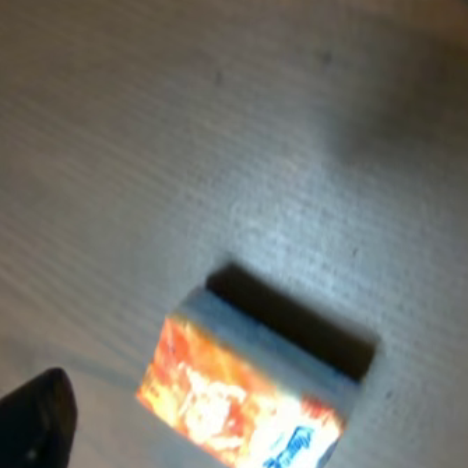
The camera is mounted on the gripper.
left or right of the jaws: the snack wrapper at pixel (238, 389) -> left
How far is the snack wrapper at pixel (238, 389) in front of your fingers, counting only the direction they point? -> about 2 inches
